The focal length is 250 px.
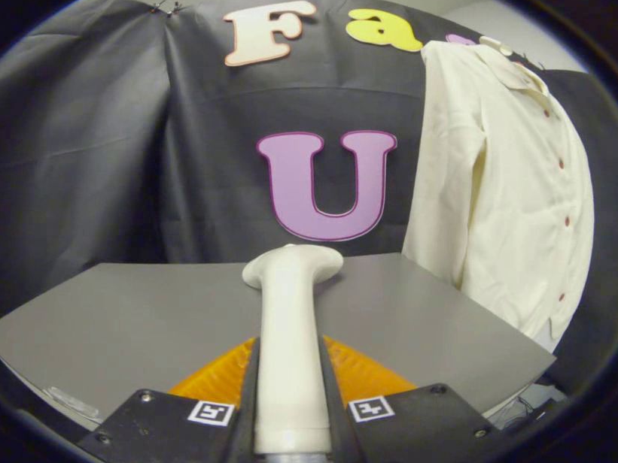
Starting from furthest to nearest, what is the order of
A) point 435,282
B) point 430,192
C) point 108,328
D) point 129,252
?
1. point 129,252
2. point 430,192
3. point 435,282
4. point 108,328

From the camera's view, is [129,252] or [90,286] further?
[129,252]

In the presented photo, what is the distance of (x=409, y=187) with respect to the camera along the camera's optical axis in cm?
56.4

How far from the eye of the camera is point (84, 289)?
0.715ft

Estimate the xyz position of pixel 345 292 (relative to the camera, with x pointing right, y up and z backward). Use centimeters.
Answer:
(3.8, -7.1, -24.3)

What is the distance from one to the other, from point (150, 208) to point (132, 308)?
1.129ft

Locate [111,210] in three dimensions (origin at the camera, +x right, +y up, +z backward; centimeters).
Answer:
(-37.0, 5.1, -35.3)

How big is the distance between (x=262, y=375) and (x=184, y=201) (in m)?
0.507

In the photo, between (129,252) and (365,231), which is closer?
(129,252)

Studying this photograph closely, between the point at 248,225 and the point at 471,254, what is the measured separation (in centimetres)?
50.3

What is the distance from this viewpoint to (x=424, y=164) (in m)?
0.285

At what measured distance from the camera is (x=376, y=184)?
1.795 ft

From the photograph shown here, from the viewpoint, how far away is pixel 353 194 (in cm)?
56.5

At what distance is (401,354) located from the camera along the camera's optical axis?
0.137 meters

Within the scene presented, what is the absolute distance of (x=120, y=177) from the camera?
0.362 m

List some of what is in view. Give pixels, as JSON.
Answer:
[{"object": "cream plastic garment steamer", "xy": [291, 334]}]

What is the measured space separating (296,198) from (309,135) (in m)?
0.173

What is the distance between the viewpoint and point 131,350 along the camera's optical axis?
0.127 m
